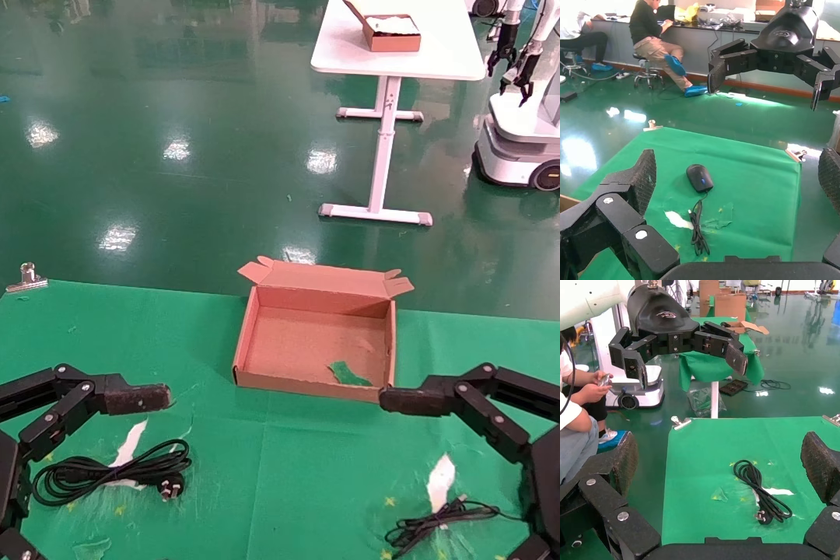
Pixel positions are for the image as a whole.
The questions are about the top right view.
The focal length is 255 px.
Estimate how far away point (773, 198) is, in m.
0.676
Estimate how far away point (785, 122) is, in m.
2.338
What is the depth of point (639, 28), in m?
2.544
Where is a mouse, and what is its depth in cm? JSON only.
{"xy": [699, 178], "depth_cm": 68.9}
